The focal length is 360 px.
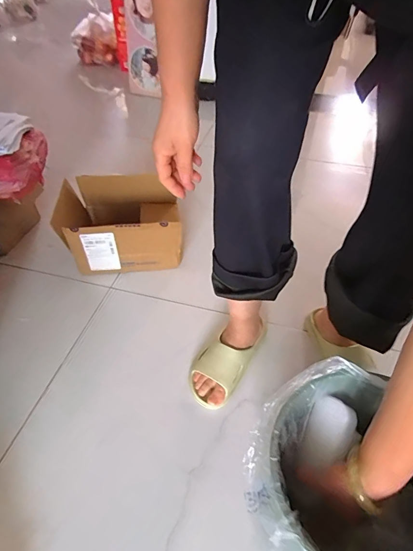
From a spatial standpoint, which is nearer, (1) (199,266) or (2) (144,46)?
(1) (199,266)

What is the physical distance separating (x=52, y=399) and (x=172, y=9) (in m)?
0.66

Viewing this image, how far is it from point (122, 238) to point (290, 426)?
0.59 m

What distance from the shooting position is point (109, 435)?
0.64 metres

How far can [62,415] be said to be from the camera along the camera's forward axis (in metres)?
0.66

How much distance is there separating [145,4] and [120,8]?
20.8cm

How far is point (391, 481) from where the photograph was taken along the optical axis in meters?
0.35

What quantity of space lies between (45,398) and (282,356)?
0.50 meters

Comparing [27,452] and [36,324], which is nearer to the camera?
[27,452]

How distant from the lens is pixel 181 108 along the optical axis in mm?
433

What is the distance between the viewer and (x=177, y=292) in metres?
0.98

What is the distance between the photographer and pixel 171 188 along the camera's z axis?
502 millimetres

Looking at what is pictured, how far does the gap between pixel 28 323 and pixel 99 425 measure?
342mm

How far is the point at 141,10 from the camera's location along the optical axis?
1.51m

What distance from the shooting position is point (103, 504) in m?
0.55

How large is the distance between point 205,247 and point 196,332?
0.957 feet

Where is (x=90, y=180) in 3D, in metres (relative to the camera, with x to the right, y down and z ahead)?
(-0.311, -0.251, 0.971)

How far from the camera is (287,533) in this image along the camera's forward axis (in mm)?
320

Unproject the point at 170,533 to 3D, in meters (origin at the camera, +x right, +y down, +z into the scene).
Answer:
(-0.056, 0.402, 0.531)

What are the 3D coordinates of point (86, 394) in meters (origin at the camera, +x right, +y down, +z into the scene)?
(-0.241, 0.241, 0.702)

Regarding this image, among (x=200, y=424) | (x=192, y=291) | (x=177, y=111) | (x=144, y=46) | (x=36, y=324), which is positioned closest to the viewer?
(x=177, y=111)

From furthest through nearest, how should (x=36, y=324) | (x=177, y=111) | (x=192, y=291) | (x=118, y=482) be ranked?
(x=192, y=291) → (x=36, y=324) → (x=118, y=482) → (x=177, y=111)

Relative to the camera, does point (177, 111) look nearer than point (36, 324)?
Yes
